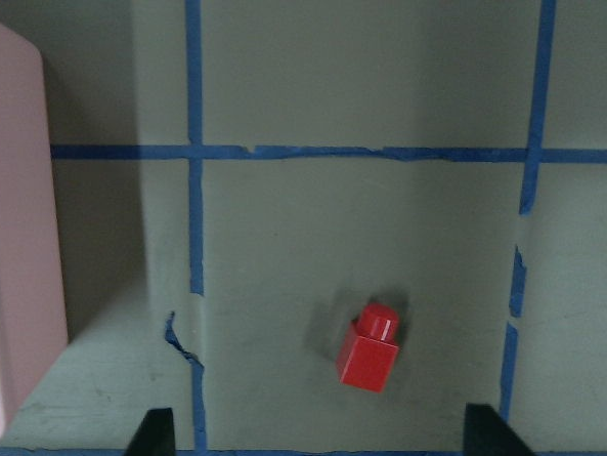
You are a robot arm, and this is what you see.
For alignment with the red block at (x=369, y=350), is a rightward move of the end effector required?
Yes.
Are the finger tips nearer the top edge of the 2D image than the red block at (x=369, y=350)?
No.
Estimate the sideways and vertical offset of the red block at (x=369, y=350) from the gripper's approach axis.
Right 4.8 cm, down 3.4 cm.
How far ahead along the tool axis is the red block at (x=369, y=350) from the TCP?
16.7 cm.
